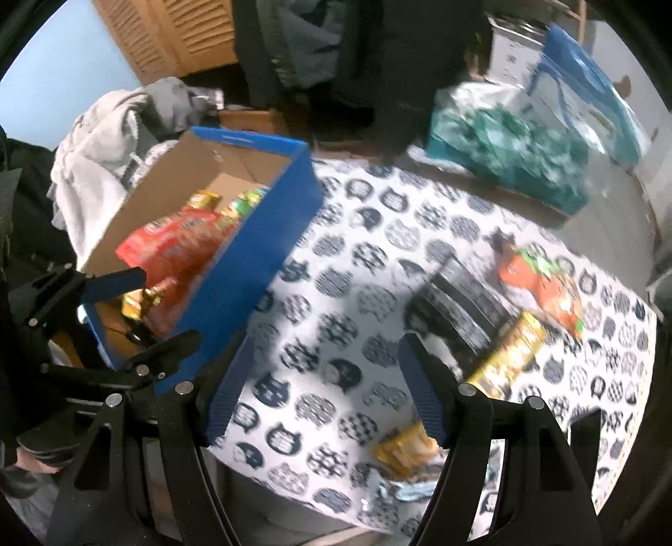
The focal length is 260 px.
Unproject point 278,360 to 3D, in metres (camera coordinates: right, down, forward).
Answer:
(-0.049, 0.093, 0.261)

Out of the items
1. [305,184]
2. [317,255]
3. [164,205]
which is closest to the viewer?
[305,184]

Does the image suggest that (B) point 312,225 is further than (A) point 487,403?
Yes

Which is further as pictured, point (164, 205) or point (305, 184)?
point (164, 205)

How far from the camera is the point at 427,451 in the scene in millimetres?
188

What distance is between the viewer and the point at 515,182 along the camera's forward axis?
344 millimetres

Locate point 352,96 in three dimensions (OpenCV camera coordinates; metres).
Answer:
(0.061, -0.396, 0.488)

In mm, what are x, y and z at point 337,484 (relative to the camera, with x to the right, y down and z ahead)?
(13, 216, 198)

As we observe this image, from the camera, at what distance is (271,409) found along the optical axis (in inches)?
9.54

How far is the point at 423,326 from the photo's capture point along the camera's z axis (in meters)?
0.266

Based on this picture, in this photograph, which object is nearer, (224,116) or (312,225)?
(312,225)

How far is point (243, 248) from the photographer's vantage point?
235mm

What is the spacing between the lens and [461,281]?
25.0cm

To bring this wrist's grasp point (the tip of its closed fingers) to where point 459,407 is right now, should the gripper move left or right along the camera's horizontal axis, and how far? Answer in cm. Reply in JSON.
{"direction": "right", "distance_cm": 4.2}

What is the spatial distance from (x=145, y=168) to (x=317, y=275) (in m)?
0.537

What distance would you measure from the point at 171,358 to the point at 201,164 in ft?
1.180

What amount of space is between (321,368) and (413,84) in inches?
16.65

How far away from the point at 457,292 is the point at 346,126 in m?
0.708

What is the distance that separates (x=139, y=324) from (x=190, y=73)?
0.918 m

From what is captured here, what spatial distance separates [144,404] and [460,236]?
33.6cm

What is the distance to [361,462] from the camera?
8.29 inches

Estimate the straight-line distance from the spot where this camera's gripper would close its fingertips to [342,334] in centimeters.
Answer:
14.2

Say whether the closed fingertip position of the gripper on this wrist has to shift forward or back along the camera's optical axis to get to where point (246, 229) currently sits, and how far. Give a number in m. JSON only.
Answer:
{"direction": "forward", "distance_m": 0.096}

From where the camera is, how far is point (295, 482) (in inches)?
7.99

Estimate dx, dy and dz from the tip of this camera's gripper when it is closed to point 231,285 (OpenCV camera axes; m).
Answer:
(-0.092, -0.023, 0.112)

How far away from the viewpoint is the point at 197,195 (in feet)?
1.209

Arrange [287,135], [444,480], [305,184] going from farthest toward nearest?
[287,135], [305,184], [444,480]
